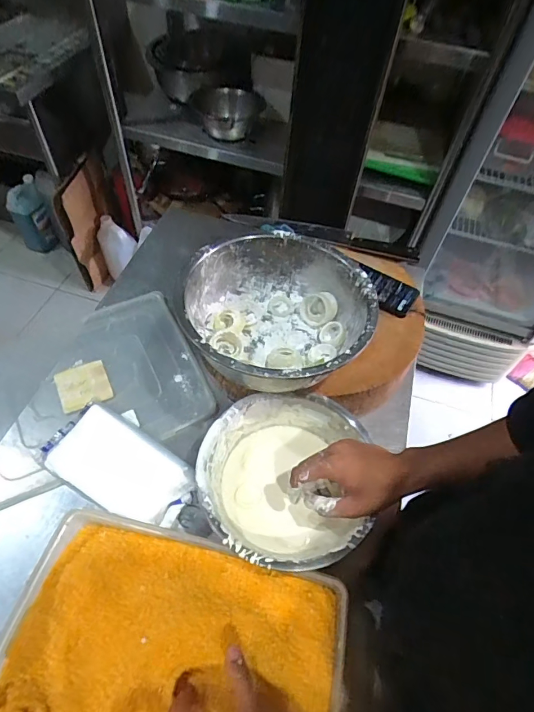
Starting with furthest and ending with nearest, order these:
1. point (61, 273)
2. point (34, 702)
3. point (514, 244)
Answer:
point (61, 273), point (514, 244), point (34, 702)

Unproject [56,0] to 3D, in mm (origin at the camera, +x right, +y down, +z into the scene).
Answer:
(-518, -874, 1032)

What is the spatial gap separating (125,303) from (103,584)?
0.457 meters

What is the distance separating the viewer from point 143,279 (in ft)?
2.686

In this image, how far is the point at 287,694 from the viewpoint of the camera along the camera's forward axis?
1.443ft

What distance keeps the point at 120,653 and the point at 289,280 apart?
1.842ft

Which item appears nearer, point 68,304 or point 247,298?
point 247,298

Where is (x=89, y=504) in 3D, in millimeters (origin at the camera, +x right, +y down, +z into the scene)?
(-247, 207, 583)

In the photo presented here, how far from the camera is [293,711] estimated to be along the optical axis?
16.92 inches

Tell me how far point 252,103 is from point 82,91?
1.655 ft

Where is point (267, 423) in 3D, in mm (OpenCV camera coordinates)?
(0, 102, 639)

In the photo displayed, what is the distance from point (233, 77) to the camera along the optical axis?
1182 mm

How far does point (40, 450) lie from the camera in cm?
61.2

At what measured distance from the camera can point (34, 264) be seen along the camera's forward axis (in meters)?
1.937

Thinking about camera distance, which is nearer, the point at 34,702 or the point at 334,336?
the point at 34,702

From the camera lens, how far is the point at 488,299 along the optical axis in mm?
1704

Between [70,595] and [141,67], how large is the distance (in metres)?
1.414

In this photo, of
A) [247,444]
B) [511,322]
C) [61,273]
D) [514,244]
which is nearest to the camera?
[247,444]

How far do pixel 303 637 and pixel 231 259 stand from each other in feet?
1.706

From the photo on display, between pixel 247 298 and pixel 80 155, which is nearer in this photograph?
pixel 247 298

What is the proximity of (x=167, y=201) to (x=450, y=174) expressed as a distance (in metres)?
1.172

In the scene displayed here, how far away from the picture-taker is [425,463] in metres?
0.500

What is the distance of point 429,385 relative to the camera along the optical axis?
1.787m
